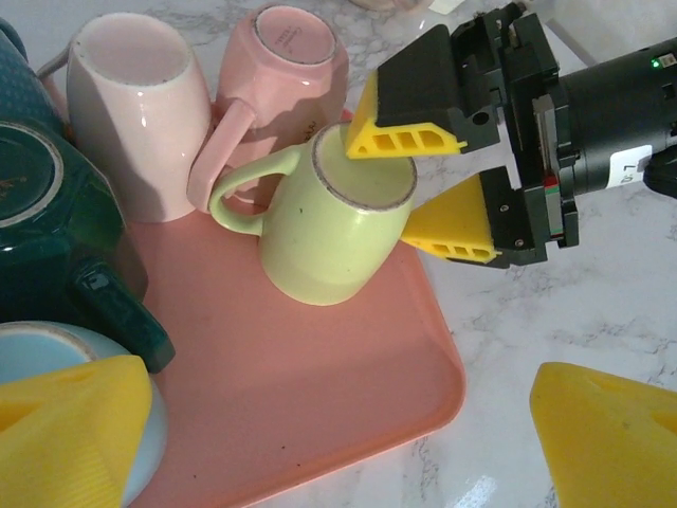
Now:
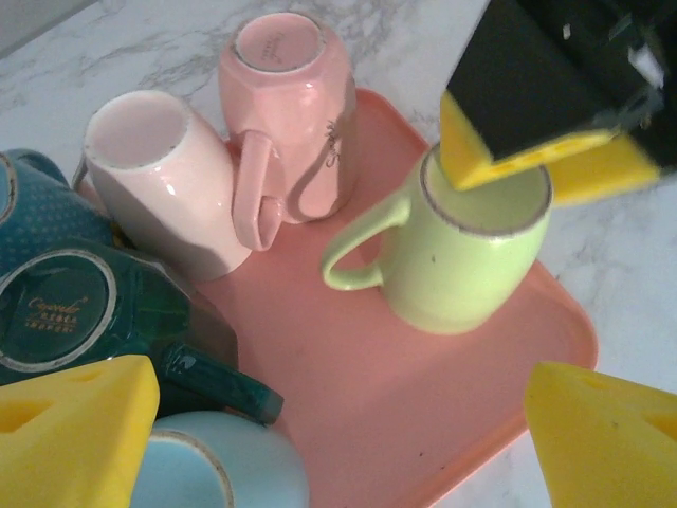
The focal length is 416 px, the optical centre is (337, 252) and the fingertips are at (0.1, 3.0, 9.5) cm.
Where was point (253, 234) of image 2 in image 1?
[203, 194]
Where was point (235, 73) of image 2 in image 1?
[247, 44]
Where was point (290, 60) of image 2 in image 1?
[299, 55]
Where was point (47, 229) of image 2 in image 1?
[0, 100]
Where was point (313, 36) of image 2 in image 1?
[327, 44]
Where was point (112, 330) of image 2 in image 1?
[40, 219]
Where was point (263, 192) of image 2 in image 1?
[228, 160]
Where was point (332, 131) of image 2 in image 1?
[311, 132]
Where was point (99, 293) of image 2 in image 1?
[42, 180]
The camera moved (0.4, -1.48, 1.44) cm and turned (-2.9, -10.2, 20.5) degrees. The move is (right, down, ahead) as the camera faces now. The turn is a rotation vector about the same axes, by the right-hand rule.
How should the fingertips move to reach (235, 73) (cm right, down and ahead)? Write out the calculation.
Same point in image 1: (247, 44)
Lens distortion: small
Without the rotation = (247, 44) rotated by (2.9, 10.2, -20.5) degrees = (250, 57)
Shift in y = 57 - 73 = -16 px
Pixels from centre = 57 - 252 = -195 px
Depth = (focal length * move down - pixels from centre * move ahead) / shift = (416 * (-1.48) - (-195) * 1.44) / (-16) = (-615.68 - (-280.8)) / (-16) = -334.88 / (-16) = 20.9 cm
Right of the camera = (x - centre x) * depth / focal length = (235 - 337) * 20.9 / 416 = -5.1 cm
Down from the camera = (y - centre y) * depth / focal length = (73 - 252) * 20.9 / 416 = -9.0 cm
Offset = (right, down, depth) - fingertips = (-5.1, -9.0, 20.9) - (0.1, 3.0, 9.5) = (-5.2, -12.0, 11.4) cm
Is that point where the fingertips would close? no
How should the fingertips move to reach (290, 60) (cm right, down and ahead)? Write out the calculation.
Same point in image 1: (299, 55)
Lens distortion: small
Without the rotation = (299, 55) rotated by (2.9, 10.2, -20.5) degrees = (301, 45)
Shift in y = 45 - 60 = -15 px
Pixels from centre = 45 - 252 = -207 px
Depth = (focal length * move down - pixels from centre * move ahead) / shift = (416 * (-1.48) - (-207) * 1.44) / (-15) = (-615.68 - (-298.08)) / (-15) = -317.6 / (-15) = 21.2 cm
Right of the camera = (x - centre x) * depth / focal length = (290 - 337) * 21.2 / 416 = -2.4 cm
Down from the camera = (y - centre y) * depth / focal length = (60 - 252) * 21.2 / 416 = -9.8 cm
Offset = (right, down, depth) - fingertips = (-2.4, -9.8, 21.2) - (0.1, 3.0, 9.5) = (-2.5, -12.8, 11.7) cm
Is that point where the fingertips would close? no
